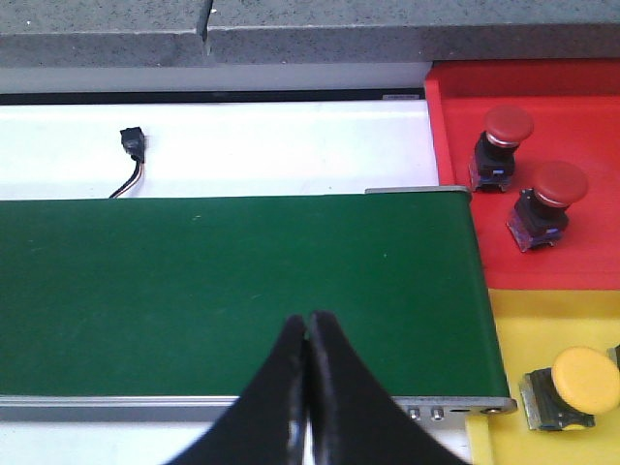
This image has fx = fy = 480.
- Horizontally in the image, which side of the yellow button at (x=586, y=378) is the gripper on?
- left
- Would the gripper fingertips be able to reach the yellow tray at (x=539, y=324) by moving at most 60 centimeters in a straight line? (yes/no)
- yes
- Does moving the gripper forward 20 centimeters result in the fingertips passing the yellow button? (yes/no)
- yes
